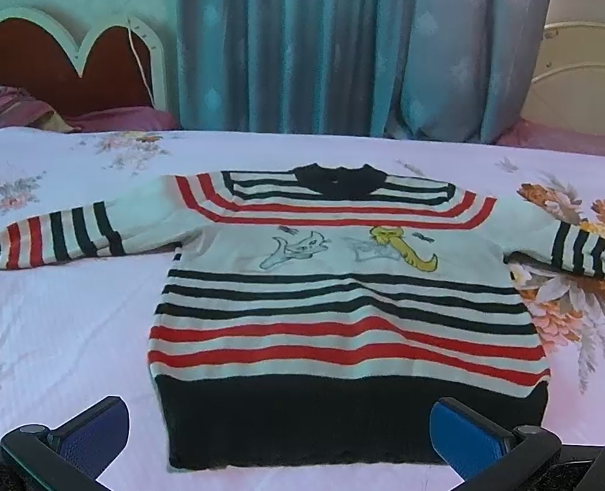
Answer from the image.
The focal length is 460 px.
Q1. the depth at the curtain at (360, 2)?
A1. 165 centimetres

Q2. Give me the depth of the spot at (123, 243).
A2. 58 centimetres

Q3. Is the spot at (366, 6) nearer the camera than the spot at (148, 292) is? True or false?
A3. False

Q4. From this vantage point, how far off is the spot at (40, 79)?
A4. 176 centimetres

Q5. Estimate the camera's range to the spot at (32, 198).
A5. 68 centimetres

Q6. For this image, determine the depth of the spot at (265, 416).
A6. 37 centimetres

